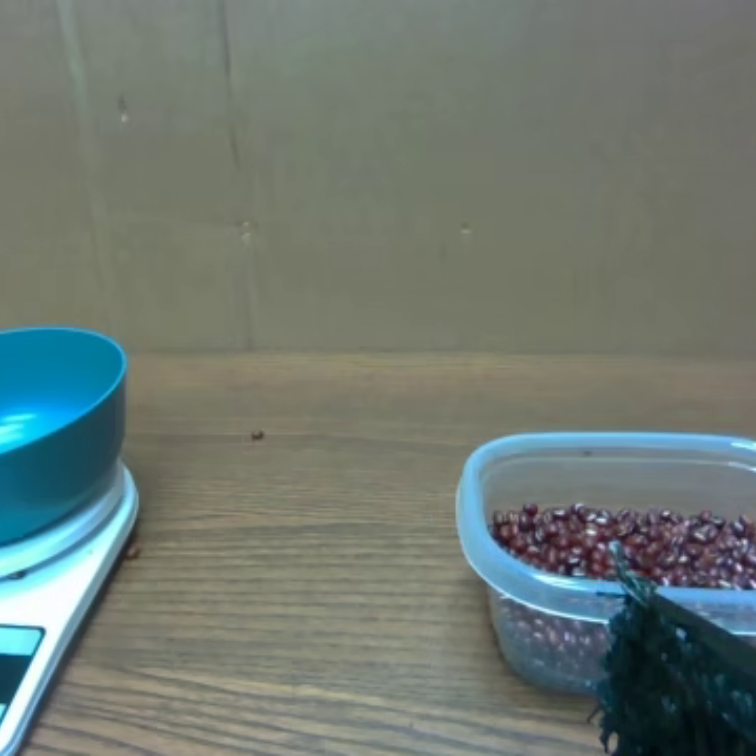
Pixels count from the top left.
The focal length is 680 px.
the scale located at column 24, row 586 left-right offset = 133mm to the left.
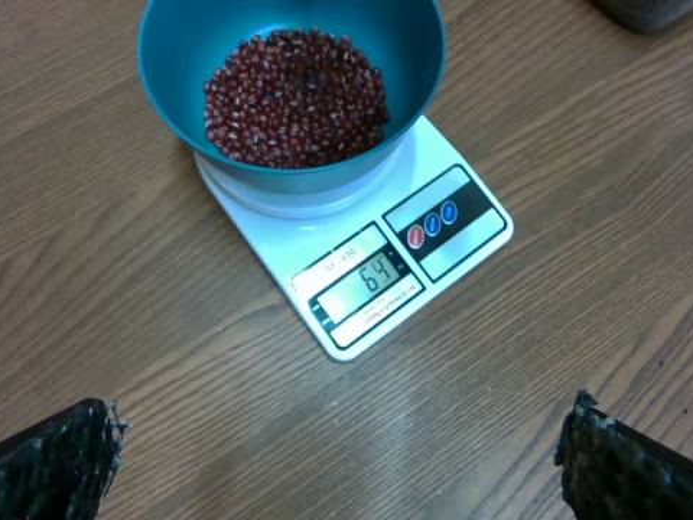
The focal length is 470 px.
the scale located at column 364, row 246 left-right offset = 14mm to the right.
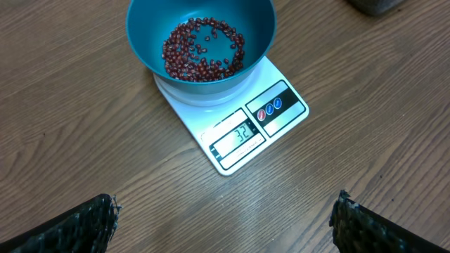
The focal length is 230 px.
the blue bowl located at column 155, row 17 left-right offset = 91mm to the left.
